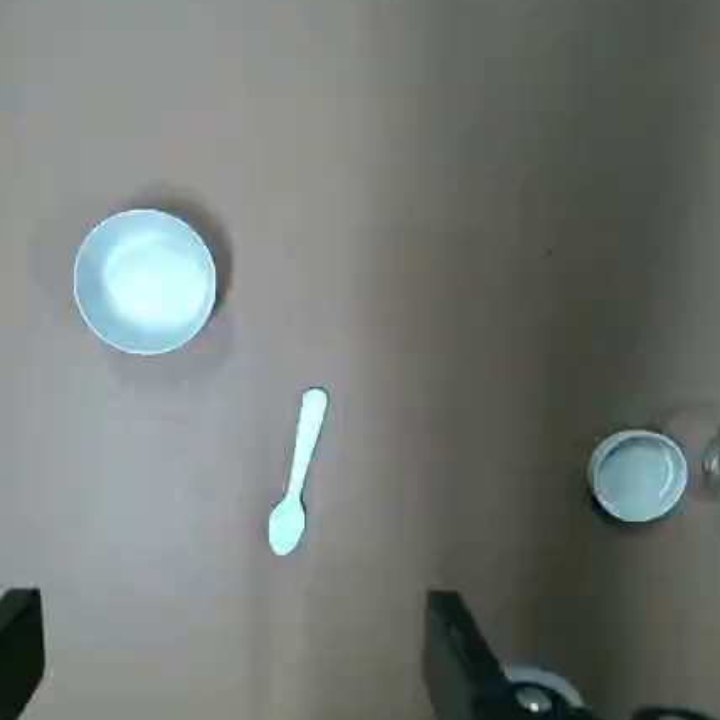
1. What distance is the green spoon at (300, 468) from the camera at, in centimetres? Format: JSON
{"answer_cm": 60.9}
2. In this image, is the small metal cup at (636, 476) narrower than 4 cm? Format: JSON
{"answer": false}
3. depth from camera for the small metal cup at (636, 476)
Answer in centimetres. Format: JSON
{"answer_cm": 59.7}
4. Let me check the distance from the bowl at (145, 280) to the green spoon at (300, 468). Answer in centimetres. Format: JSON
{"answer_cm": 22.2}
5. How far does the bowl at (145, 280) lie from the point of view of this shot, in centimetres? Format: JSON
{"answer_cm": 58.0}
